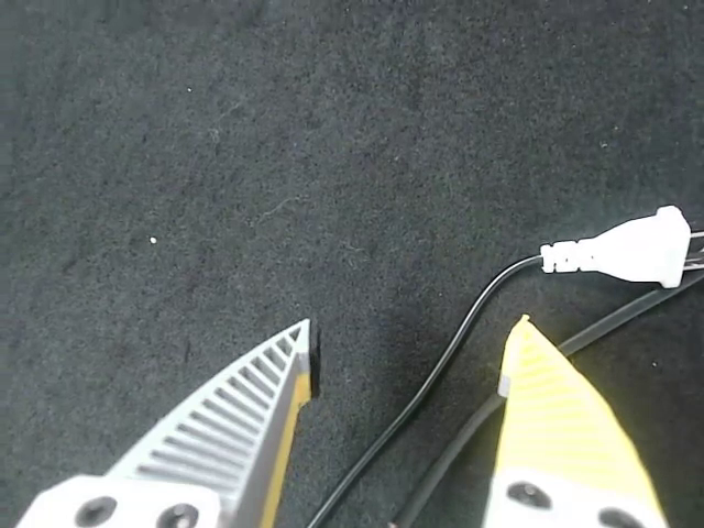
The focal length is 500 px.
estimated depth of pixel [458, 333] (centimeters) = 16
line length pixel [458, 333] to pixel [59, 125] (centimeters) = 16
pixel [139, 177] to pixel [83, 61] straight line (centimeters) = 5
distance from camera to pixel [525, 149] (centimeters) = 17
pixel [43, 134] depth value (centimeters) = 18
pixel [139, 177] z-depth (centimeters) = 18
